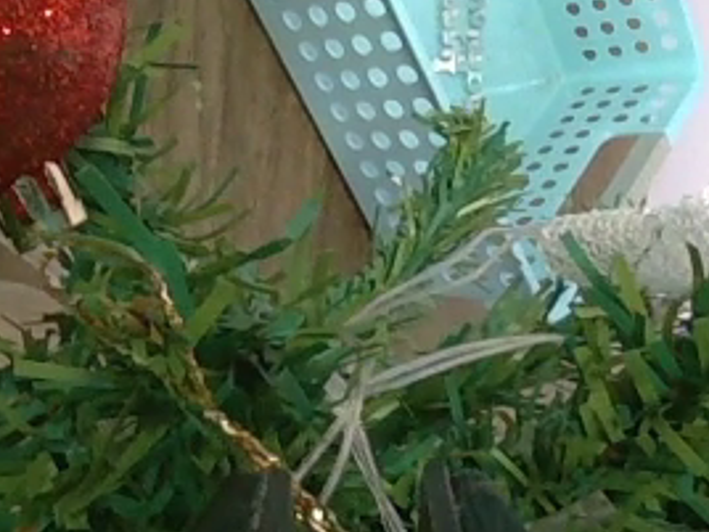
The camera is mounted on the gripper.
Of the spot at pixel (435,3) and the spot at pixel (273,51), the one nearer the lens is the spot at pixel (273,51).
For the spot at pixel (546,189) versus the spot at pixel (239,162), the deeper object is the spot at pixel (546,189).
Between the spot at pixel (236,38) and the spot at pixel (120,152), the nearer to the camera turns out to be the spot at pixel (120,152).
